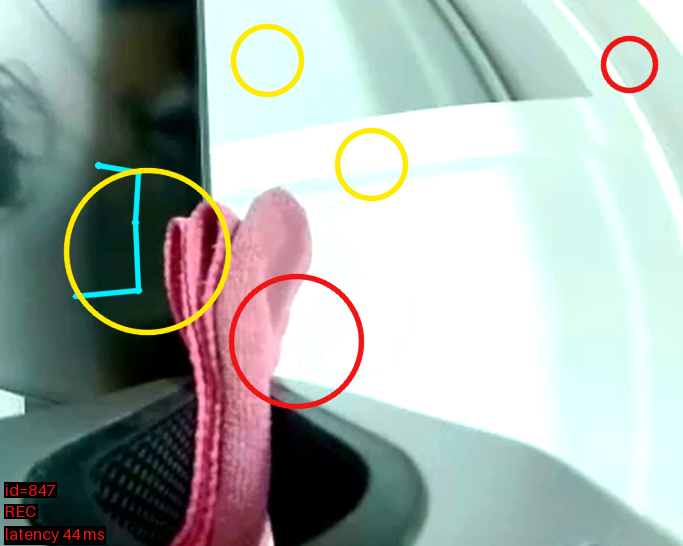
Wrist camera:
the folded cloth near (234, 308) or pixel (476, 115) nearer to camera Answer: the folded cloth near (234, 308)
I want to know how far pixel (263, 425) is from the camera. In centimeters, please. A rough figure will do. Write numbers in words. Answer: ten centimetres
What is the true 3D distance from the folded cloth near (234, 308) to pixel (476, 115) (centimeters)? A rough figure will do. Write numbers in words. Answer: fifty centimetres
